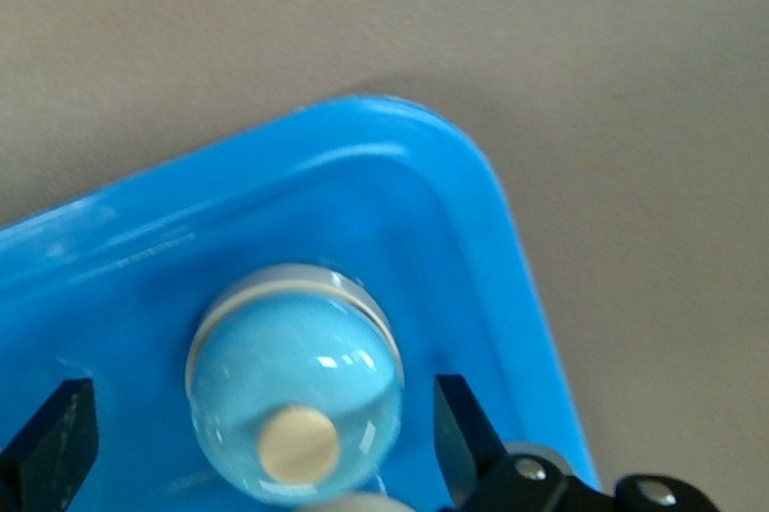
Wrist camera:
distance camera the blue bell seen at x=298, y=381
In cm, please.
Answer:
14.2 centimeters.
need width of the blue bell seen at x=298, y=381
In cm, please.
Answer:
5.7 centimeters.
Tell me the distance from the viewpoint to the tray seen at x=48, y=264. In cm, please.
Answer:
14.4 centimeters.
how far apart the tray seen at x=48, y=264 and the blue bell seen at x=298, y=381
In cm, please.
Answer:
6.9 centimeters.
